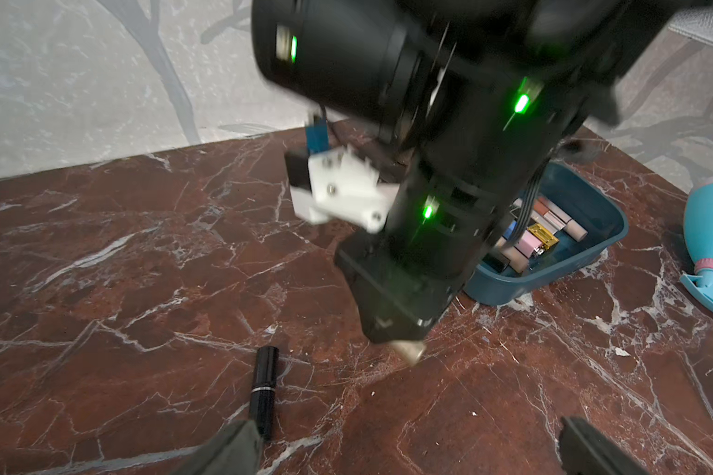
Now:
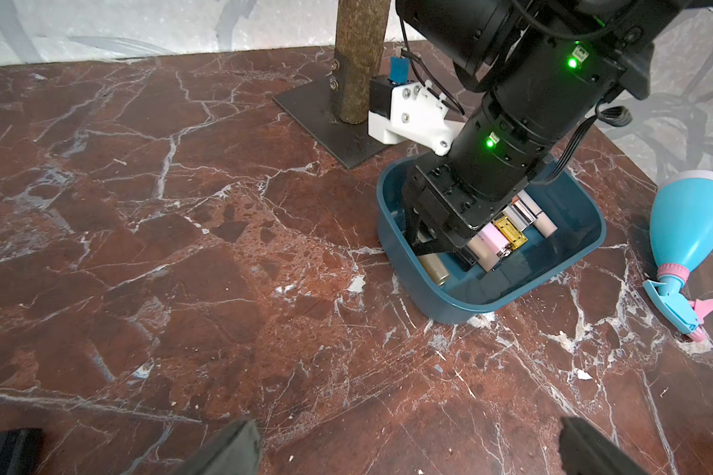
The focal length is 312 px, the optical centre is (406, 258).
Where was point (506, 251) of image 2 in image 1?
[539, 250]
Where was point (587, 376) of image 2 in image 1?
[625, 353]
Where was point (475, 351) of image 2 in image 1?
[517, 328]
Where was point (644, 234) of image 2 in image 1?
[679, 238]
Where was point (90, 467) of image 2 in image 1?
[242, 386]
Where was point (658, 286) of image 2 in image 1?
[695, 279]
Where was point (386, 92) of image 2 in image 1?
moved
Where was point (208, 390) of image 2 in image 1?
[313, 344]
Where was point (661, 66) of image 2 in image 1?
[679, 94]
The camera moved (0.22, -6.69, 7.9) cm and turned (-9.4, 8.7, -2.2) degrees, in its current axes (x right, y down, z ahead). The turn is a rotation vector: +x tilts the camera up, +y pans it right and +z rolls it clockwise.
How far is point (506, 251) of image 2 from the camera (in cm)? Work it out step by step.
Same point in image 1: (539, 250)
Lens distortion: small
Without the rotation = (539, 250) rotated by (9.4, -8.7, 2.2) degrees = (489, 204)
Disparity in y = 204 - 251 = -47 px
Pixels from centre = 204 - 258 = -54 px
Depth = (focal length * move down - pixels from centre * move ahead) / disparity = (312 * (-6.69) - (-54) * 7.9) / (-47) = (-2087.28 - (-426.6)) / (-47) = -1660.68 / (-47) = 35.3 cm
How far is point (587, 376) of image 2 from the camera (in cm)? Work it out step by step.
Same point in image 1: (625, 353)
Lens distortion: small, but non-square pixels can throw off triangulation
Estimated depth ≈ 32.3 cm
